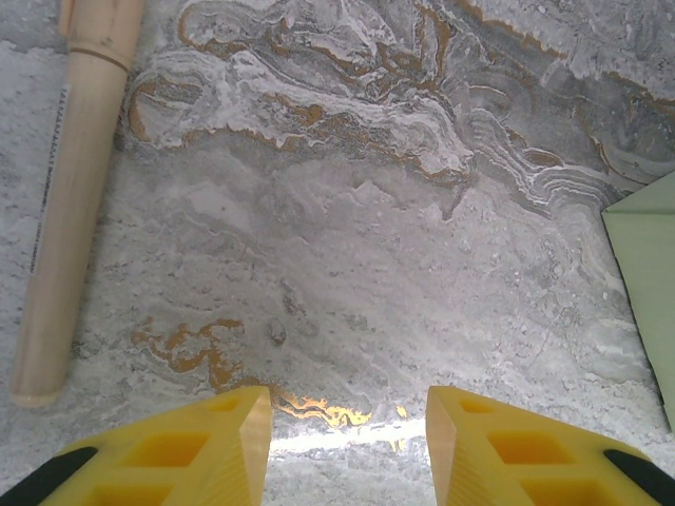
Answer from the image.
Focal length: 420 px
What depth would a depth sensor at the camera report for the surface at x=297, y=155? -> The camera is 116 mm from the surface at x=297, y=155.
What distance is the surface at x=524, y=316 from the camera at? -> About 142 mm from the camera.
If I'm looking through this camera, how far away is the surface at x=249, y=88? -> I'd estimate 111 mm.
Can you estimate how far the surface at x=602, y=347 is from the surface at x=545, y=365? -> Somewhere around 27 mm.
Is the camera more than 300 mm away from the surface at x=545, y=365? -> no
